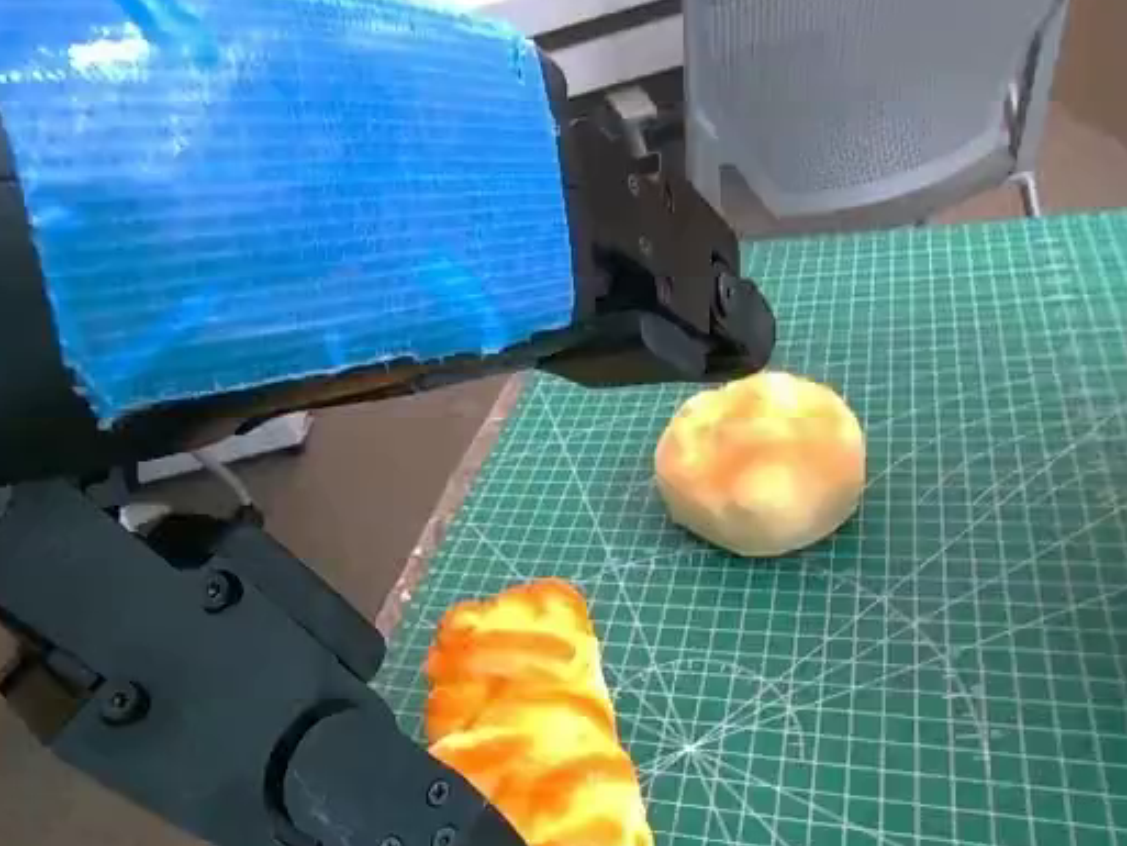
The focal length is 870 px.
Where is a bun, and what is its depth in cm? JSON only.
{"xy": [761, 462], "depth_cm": 30.5}
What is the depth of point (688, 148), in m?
1.033
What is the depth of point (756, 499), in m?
0.305
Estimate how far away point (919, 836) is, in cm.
23.6
